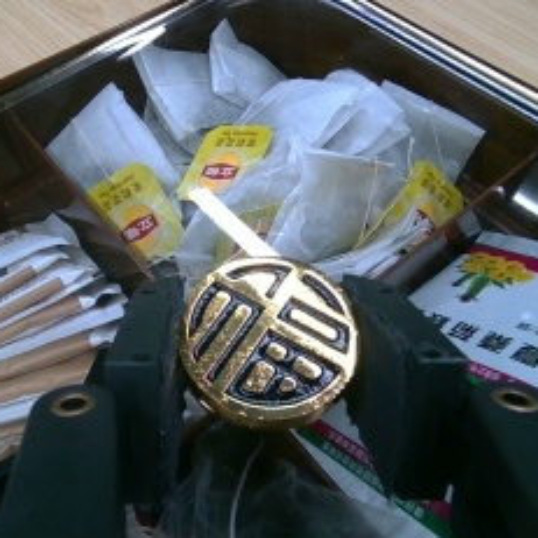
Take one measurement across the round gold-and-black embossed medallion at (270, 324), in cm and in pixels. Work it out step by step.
True span ≈ 3.1 cm
Edge pixels: (270, 259), (270, 427)
Apparent span = 427 − 259 = 168 px
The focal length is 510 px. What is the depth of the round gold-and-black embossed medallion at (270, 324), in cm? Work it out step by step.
Depth = focal length × true span ÷ apparent span = 510 × 3.1 ÷ 168 = 9.4 cm
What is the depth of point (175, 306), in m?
0.09
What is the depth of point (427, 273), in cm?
16.7
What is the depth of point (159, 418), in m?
0.07
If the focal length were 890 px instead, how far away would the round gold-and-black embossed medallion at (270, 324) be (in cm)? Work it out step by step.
Depth = focal length × true span ÷ apparent span = 890 × 3.1 ÷ 168 = 16.4 cm
